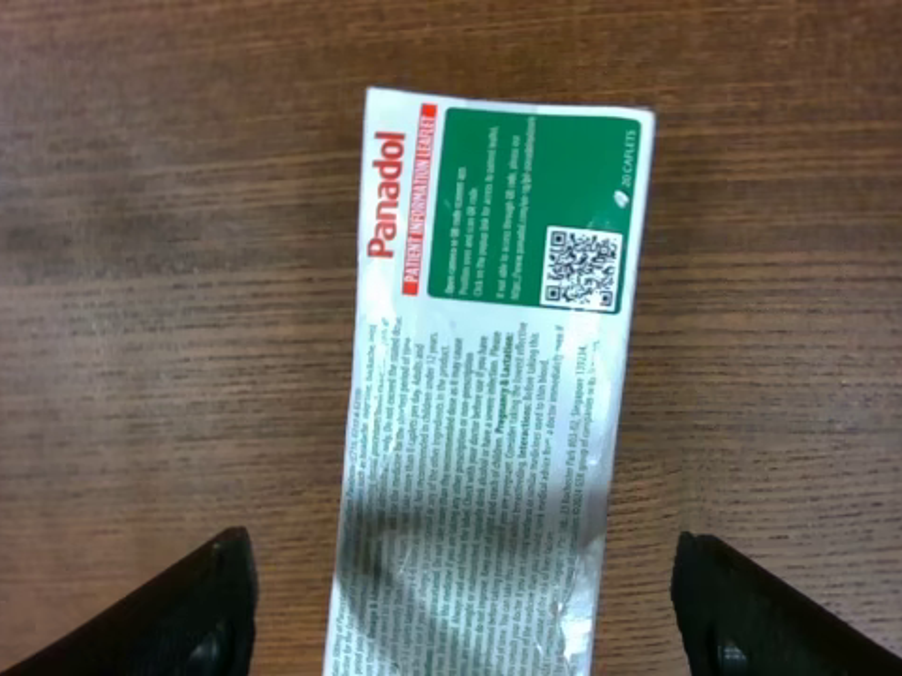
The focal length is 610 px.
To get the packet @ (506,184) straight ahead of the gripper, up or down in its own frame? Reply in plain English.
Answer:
For pointing at the packet @ (506,184), the required vertical shift in the tool frame is up.
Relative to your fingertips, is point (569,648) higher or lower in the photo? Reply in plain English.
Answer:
Point (569,648) is lower in the photo.
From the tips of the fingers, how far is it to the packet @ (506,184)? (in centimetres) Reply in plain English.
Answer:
Right now, the packet @ (506,184) is 6.2 cm from the gripper tips.
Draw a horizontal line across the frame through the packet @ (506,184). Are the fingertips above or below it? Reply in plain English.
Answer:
The fingertips appear below the packet @ (506,184) in the frame.
